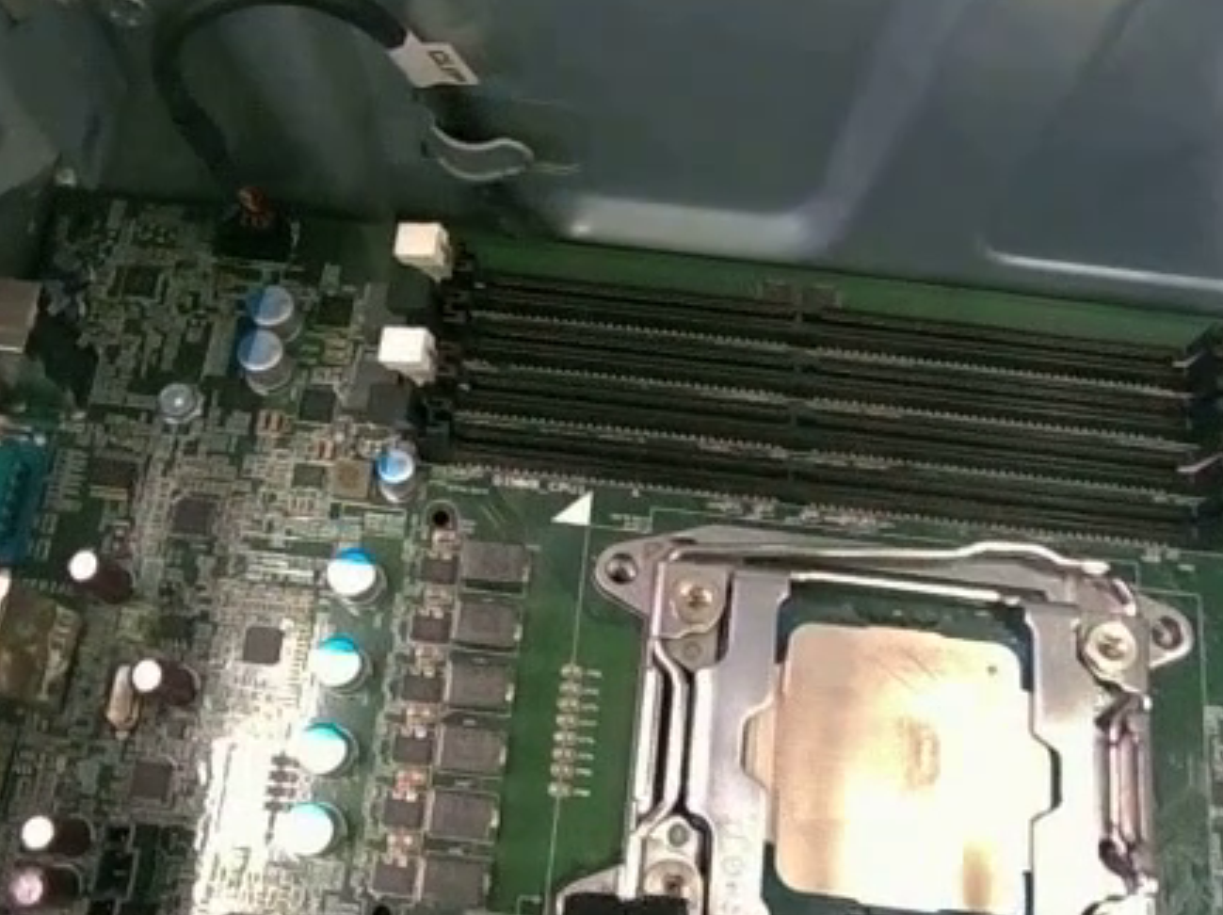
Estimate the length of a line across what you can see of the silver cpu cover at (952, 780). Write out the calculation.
Physical size ≈ 8.3 cm
Edge pixels: (636, 761), (1152, 793)
Size in pixels = √((1152 − 636)² + (793 − 761)²) = 517 px
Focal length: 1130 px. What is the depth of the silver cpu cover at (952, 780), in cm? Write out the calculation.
Depth = focal length × physical size / size in pixels = 1130 × 8.3 / 517 = 18.1 cm
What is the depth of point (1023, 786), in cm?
17.7
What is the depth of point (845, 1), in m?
0.154
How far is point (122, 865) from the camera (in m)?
0.170
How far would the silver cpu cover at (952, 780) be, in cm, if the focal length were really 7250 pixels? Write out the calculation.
Depth = focal length × physical size / size in pixels = 7250 × 8.3 / 517 = 116.4 cm
